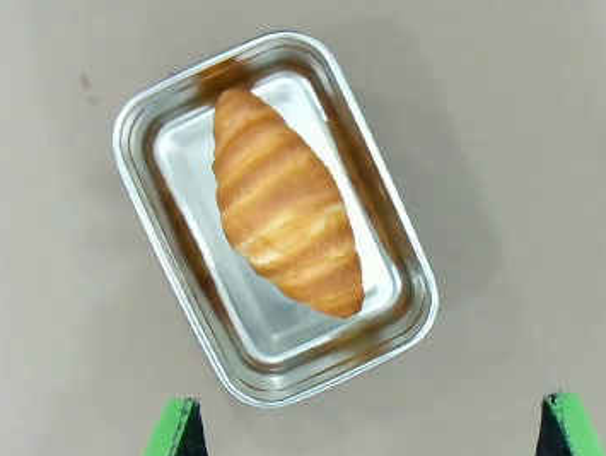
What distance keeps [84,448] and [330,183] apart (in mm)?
240

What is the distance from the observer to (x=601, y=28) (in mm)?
371

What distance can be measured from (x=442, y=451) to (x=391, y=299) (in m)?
0.112

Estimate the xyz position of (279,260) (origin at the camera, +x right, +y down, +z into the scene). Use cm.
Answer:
(-1.3, 1.8, 33.9)

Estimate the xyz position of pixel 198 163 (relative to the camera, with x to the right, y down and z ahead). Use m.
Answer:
(-0.063, -0.039, 0.371)

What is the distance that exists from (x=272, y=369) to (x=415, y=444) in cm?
10.8

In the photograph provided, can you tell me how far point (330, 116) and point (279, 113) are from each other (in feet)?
0.101

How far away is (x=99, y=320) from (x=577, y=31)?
0.364 metres

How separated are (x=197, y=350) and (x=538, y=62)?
0.286 metres

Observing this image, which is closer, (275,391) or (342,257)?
(342,257)

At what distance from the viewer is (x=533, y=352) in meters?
0.384

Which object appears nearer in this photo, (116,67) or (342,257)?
(342,257)

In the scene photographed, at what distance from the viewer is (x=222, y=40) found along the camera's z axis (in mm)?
366

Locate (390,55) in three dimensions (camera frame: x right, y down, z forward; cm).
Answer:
(5.3, -10.7, 36.9)

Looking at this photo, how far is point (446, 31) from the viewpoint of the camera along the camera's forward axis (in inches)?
14.52

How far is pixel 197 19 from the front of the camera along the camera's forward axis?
0.365m

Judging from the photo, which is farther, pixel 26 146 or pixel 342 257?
pixel 26 146

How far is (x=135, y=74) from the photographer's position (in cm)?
36.7

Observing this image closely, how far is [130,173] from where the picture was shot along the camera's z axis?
1.209 feet

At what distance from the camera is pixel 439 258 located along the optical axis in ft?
1.243

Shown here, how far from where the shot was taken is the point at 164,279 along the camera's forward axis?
1.237ft
